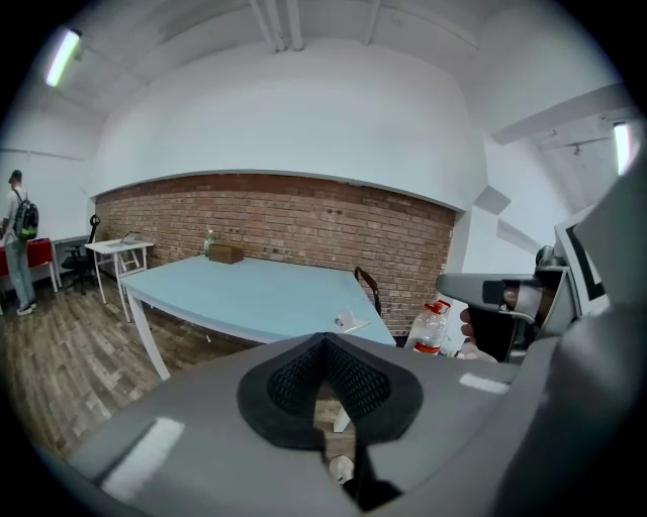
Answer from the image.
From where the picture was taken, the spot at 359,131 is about 85.7cm away.
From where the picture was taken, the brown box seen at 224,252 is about 88.6cm away.
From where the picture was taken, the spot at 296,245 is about 113.0cm away.
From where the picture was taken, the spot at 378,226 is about 110.4cm away.
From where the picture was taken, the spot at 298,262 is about 115.1cm away.
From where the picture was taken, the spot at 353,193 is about 106.2cm away.
